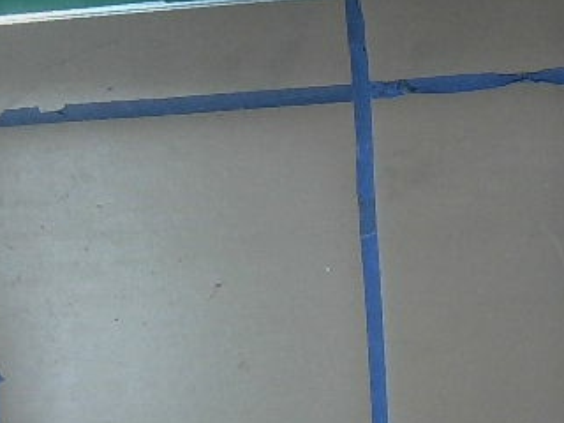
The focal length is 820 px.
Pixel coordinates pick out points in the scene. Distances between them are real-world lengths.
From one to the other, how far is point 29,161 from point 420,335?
259 millimetres

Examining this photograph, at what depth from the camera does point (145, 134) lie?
0.491 m

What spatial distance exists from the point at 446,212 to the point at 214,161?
142 millimetres

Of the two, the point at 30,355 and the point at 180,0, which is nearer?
the point at 180,0

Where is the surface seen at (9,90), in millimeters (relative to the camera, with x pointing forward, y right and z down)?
(495, -160, -71)

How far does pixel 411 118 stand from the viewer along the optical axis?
476 millimetres

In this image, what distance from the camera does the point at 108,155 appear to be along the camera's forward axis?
0.495 m

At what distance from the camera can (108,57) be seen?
487mm

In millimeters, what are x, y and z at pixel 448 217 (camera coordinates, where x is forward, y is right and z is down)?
(482, 99, 4)

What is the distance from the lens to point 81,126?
494 millimetres

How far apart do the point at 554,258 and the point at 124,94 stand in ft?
0.896

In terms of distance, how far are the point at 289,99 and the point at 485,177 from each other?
12.4 centimetres

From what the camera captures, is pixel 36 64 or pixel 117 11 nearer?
pixel 117 11

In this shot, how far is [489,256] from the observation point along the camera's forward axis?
1.584ft

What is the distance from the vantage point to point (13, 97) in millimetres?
495

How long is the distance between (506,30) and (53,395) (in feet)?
1.163

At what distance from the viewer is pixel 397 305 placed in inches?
19.37

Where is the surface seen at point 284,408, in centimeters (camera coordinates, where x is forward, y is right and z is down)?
(50.8, 0.2, 12.3)

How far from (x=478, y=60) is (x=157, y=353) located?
0.262 meters

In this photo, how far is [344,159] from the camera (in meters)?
0.483

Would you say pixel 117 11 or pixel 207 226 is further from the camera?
pixel 207 226
